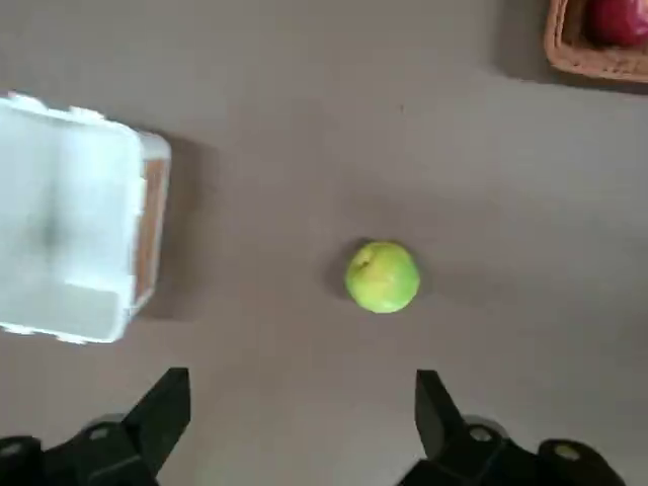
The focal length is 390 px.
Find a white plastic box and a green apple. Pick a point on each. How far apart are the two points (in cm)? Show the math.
White plastic box: at (60, 219), depth ≈ 45.5 cm
Green apple: at (382, 276), depth ≈ 42.9 cm
Gap in the image plane ≈ 37.7 cm
Depth gap = 45.5 - 42.9 = 2.6 cm
Total distance = √(gap in the image plane² + depth gap²) = √(37.7² + 2.6²) = 37.8 cm
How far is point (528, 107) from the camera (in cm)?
44.1
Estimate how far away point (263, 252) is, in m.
0.475
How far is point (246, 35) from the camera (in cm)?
41.3
